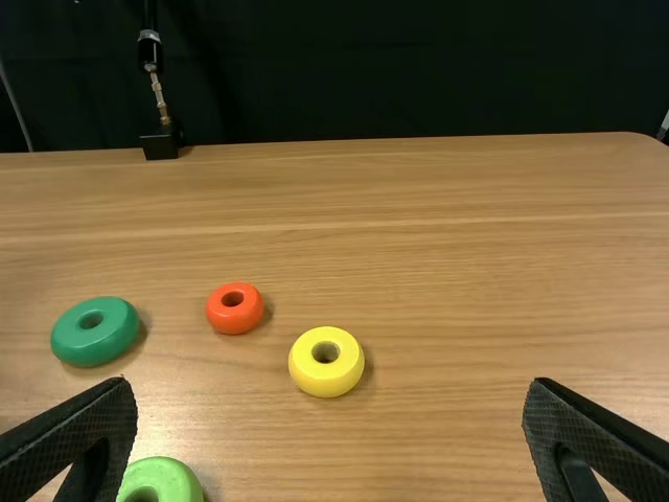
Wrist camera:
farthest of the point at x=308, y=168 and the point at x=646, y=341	The point at x=308, y=168.
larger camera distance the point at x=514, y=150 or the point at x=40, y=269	The point at x=514, y=150.
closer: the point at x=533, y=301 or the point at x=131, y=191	The point at x=533, y=301.
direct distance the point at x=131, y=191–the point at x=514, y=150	50 cm.
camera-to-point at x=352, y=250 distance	38 cm.
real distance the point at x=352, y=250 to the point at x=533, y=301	16 cm.
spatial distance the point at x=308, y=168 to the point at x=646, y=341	39 cm.
